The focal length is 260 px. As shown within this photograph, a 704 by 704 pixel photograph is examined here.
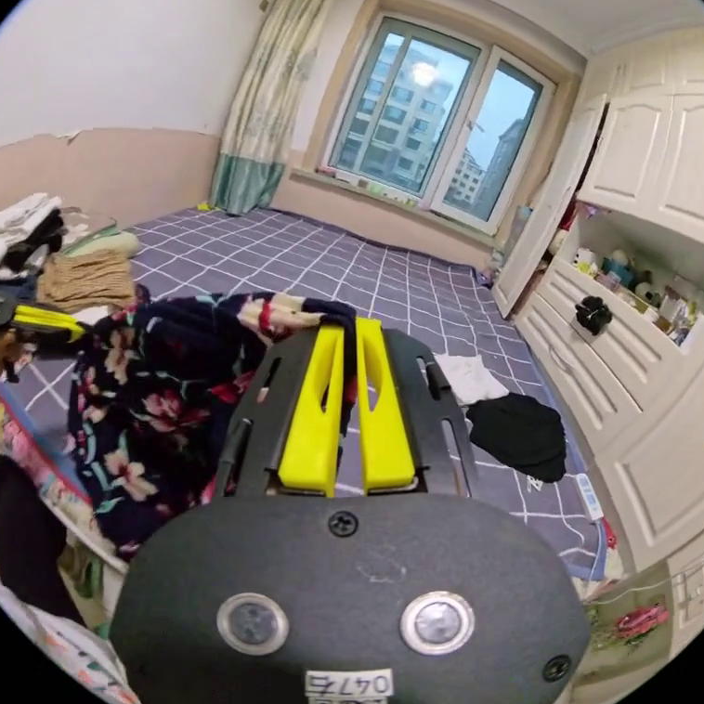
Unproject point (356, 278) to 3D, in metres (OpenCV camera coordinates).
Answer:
(0.024, -0.450, 1.547)

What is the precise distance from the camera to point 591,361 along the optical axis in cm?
89.8

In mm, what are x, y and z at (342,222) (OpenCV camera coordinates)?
(-91, -1106, 2058)

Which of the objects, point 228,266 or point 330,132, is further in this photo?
point 330,132

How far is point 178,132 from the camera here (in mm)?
1148

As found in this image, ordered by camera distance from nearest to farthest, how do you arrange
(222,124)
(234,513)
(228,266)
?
(234,513) → (228,266) → (222,124)

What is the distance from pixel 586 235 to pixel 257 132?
241.7cm

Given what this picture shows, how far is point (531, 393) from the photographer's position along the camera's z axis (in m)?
1.123

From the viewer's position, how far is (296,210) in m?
2.046

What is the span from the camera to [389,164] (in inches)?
75.50

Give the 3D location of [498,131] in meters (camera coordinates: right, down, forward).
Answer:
(1.266, -1.874, 1.506)

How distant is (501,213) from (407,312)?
1.572 meters

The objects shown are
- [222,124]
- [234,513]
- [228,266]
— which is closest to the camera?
[234,513]

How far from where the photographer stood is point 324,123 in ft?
5.216

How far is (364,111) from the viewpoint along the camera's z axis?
1.661 metres

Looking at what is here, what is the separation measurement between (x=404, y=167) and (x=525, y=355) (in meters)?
1.844

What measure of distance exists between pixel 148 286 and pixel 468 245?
228.0 cm

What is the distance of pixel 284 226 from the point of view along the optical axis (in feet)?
6.169

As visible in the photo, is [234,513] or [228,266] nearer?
[234,513]

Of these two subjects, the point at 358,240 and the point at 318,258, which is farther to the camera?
the point at 358,240

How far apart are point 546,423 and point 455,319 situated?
822 millimetres

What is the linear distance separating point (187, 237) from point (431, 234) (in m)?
1.855

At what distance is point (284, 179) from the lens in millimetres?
1890
